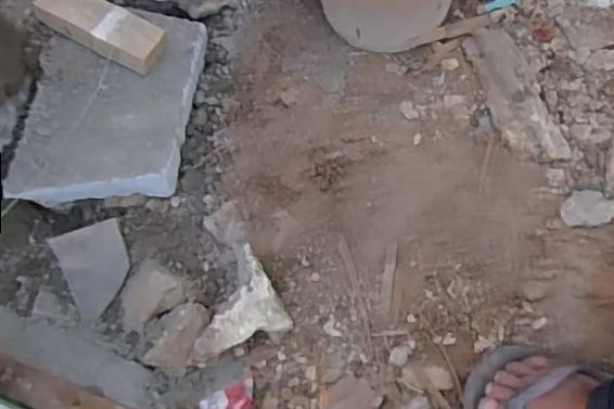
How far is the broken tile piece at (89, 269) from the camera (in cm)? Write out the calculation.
Opposite edges: (65, 233), (94, 321)
Physical size ≈ 13.2 cm
Apparent size = √((94 - 65)² + (321 - 233)²) = 93 px
Focal length ≈ 610 px
Distance from the camera = focal length · physical size / apparent size = 610 · 13.2 / 93 = 86.6 cm
